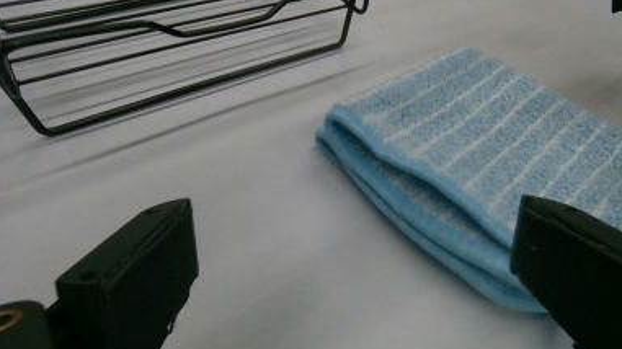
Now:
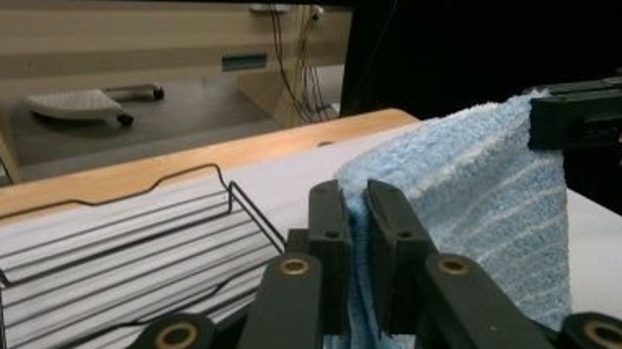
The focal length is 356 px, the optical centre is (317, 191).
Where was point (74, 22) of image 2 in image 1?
out of view
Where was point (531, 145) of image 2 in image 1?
moved
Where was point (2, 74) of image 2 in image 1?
out of view
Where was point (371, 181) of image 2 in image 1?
moved
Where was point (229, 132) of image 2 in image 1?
out of view
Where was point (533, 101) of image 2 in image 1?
moved
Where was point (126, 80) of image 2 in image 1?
out of view
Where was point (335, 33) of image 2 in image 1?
out of view
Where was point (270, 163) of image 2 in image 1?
out of view
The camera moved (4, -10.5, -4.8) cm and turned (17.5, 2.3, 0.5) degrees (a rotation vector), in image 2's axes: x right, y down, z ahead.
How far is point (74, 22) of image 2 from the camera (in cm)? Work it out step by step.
Match in image 1: out of view, so can't triangulate
Depth by eye ≈ 110.0 cm
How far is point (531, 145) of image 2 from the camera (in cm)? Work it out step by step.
Match in image 1: it moved, so can't triangulate
Depth by eye ≈ 16.2 cm
